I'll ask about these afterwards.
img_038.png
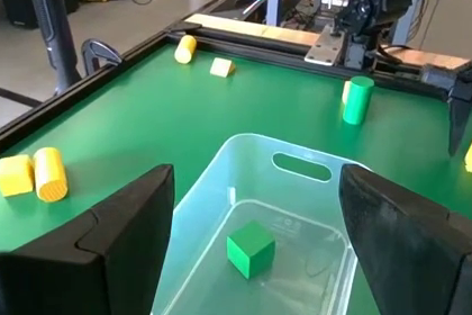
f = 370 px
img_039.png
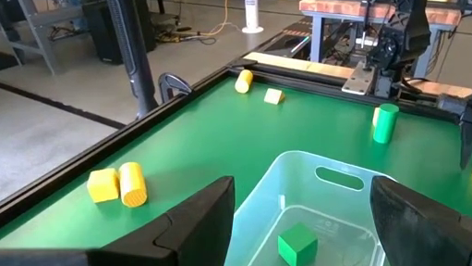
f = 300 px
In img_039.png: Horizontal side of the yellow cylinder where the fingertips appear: right
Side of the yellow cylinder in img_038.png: left.
